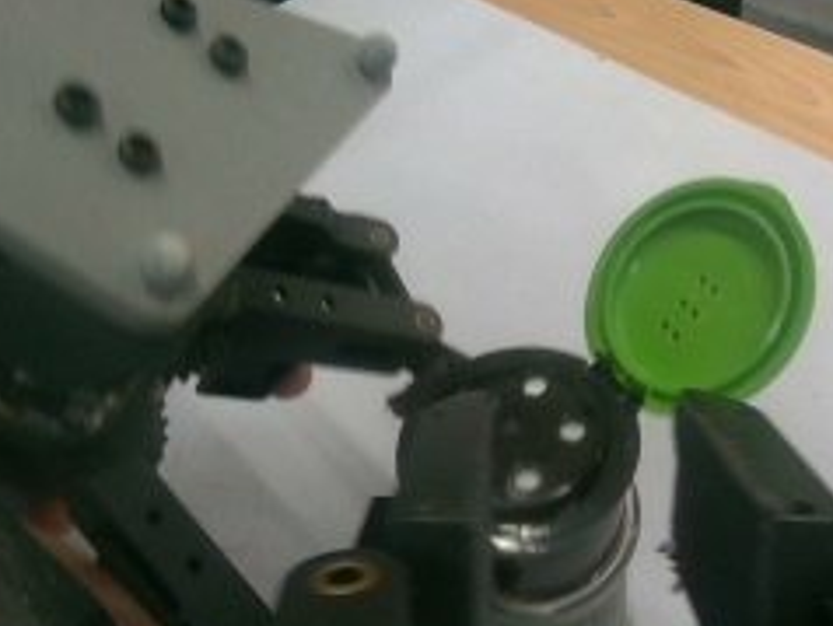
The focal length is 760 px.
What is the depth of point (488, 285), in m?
0.294
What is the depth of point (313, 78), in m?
0.085
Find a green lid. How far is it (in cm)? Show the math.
Pixel: (701, 281)
Edges: (621, 379), (789, 211)
Size in the image = sqrt((789 - 621)**2 + (379 - 211)**2) = 238 px
Real size ~ 3.8 cm
Distance = focal length * real size / size in the image = 760 * 3.8 / 238 = 12.1 cm
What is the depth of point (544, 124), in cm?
34.9
